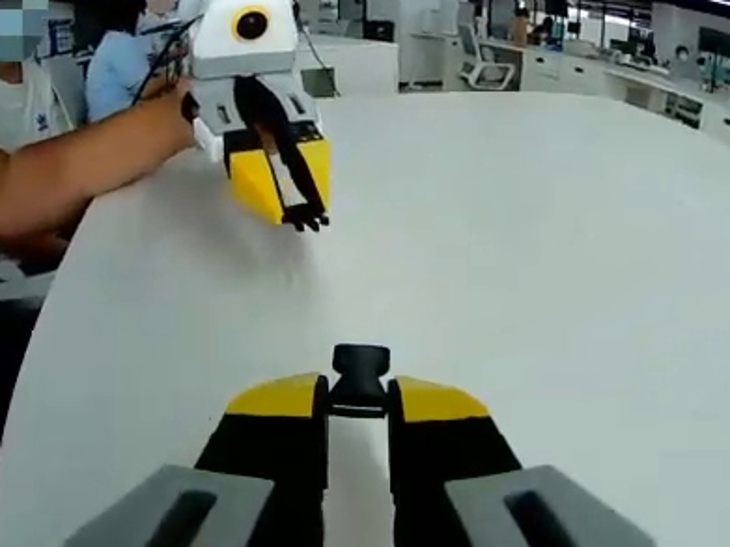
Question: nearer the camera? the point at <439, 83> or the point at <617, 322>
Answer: The point at <617, 322>.

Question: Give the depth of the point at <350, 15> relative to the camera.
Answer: 4.84 m.

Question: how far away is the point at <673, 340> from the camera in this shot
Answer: 0.17 m.

